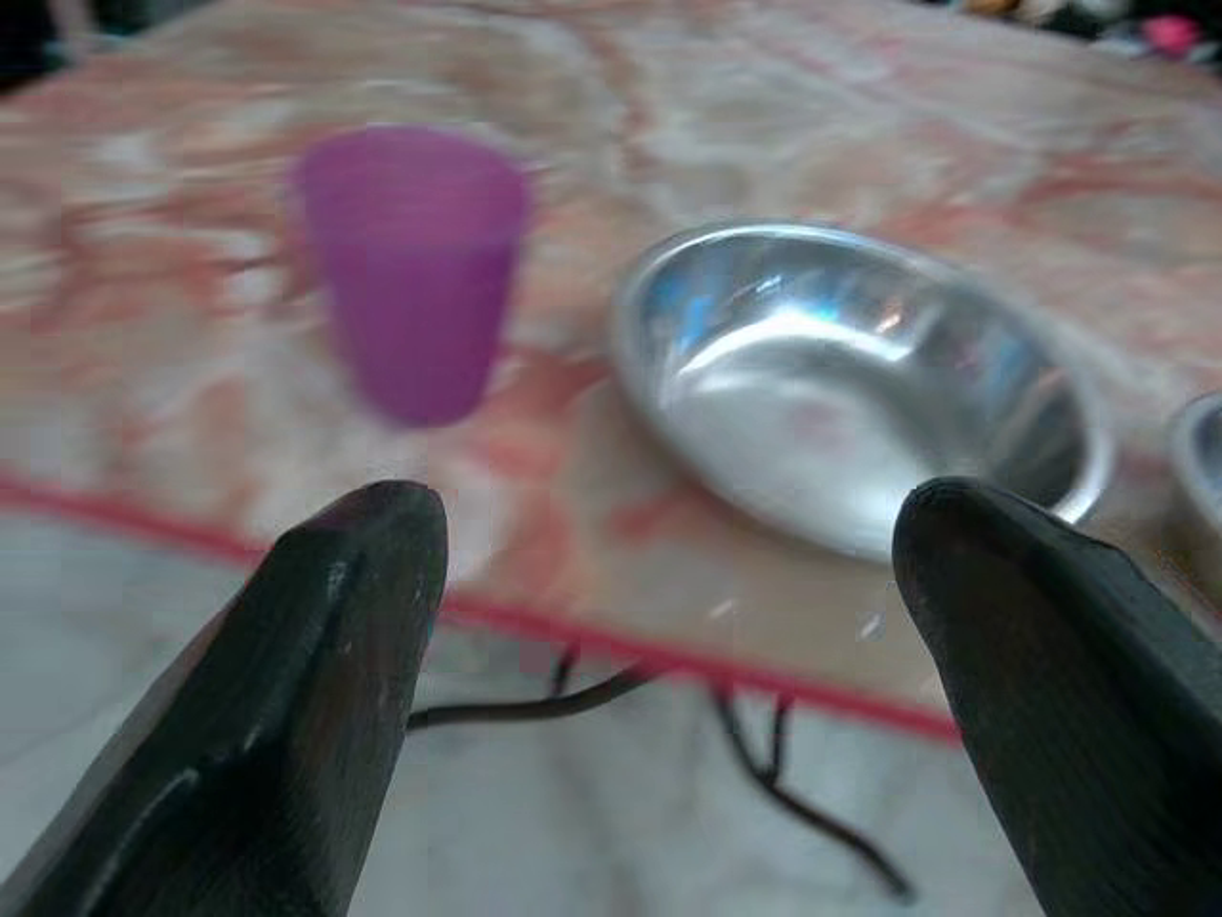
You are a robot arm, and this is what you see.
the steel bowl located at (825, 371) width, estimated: 6.6in.
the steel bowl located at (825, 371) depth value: 12.0in.
